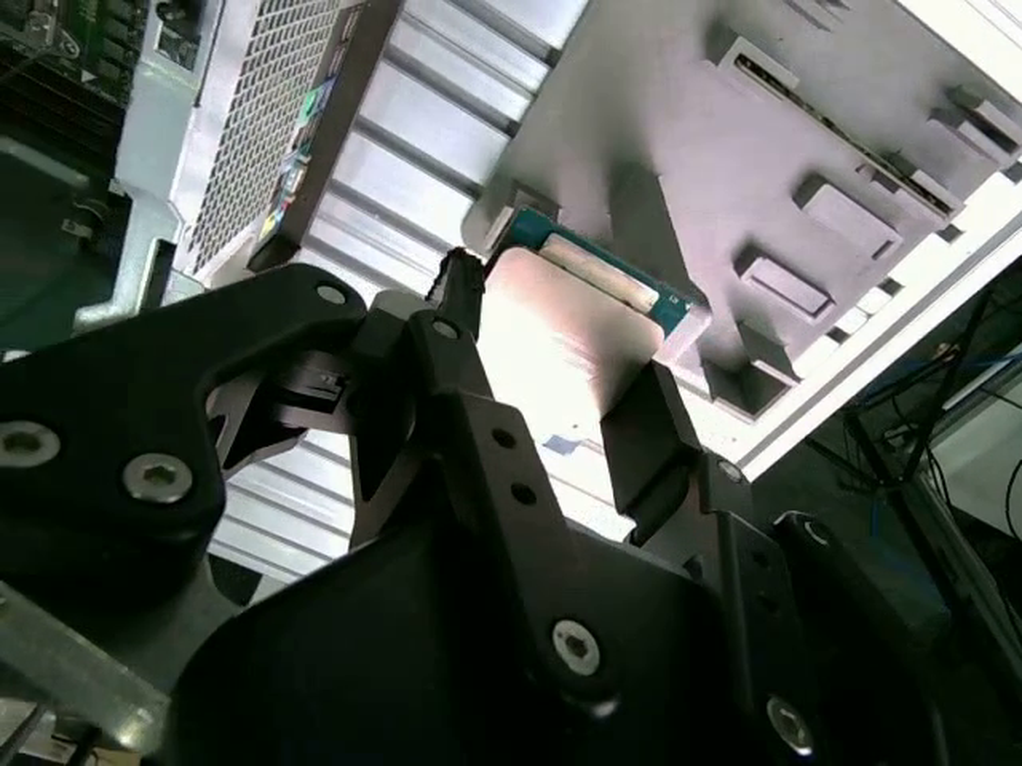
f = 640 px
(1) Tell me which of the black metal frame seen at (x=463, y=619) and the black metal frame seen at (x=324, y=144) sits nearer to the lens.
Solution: the black metal frame seen at (x=463, y=619)
